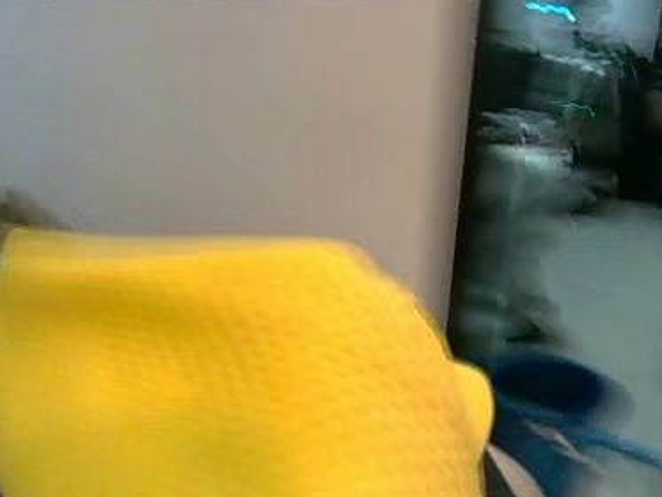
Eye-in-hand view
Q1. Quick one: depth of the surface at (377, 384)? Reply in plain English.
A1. 6.2 centimetres, roughly.

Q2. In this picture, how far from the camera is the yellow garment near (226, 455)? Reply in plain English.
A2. I'd estimate 6.1 centimetres.

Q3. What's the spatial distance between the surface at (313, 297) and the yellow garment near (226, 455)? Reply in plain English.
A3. I'd say 1.6 centimetres.

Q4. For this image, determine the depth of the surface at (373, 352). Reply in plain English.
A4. Maybe 6.3 centimetres.

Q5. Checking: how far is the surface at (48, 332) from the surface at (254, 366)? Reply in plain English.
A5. I'd say 2.3 centimetres.

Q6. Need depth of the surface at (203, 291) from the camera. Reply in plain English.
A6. 6.5 centimetres, roughly.

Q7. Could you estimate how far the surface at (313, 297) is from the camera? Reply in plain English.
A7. The camera is 6.5 centimetres from the surface at (313, 297).

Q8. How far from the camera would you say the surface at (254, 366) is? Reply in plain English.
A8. The surface at (254, 366) sits about 6.1 centimetres away.

